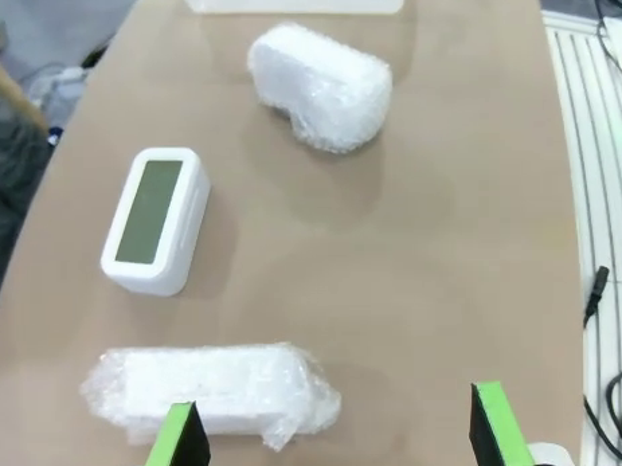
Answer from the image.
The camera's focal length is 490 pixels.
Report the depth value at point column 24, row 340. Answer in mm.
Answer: 440
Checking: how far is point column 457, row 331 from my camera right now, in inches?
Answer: 16
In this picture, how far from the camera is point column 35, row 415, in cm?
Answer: 40
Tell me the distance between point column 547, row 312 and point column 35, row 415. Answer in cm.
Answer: 49
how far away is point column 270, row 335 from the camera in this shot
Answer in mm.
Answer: 416
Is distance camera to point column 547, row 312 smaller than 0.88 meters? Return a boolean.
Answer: true
